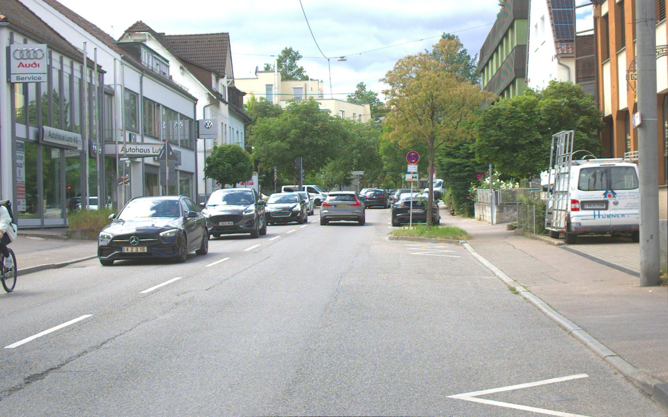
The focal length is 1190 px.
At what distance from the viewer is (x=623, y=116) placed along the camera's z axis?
35224 millimetres

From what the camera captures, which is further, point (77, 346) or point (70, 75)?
point (70, 75)

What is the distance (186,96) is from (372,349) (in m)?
57.6

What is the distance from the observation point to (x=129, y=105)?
53.6 metres

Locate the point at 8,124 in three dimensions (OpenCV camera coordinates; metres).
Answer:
(-10.22, -2.52, 37.65)

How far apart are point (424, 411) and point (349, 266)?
49.8 feet

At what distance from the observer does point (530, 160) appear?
35181 mm

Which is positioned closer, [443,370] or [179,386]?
[179,386]

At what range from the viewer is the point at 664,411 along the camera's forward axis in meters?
8.26

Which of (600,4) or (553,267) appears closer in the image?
(553,267)

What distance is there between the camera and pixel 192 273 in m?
21.2

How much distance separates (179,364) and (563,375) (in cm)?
325

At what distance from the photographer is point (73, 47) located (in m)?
43.7

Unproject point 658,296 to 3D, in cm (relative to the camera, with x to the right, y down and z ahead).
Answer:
(436, 122, 1592)

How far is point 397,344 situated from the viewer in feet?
38.5

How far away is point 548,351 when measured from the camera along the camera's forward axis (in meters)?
11.3

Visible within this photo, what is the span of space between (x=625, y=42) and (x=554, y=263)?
14.2 metres

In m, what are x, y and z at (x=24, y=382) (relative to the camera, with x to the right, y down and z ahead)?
(-2.43, 1.40, 9.45)

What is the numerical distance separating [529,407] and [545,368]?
1.84m

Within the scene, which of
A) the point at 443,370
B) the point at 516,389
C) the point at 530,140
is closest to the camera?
the point at 516,389

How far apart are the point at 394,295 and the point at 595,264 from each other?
6.32 meters

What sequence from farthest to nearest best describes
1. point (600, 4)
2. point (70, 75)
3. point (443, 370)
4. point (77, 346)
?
1. point (70, 75)
2. point (600, 4)
3. point (77, 346)
4. point (443, 370)

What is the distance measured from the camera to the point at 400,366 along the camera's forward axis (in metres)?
10.2
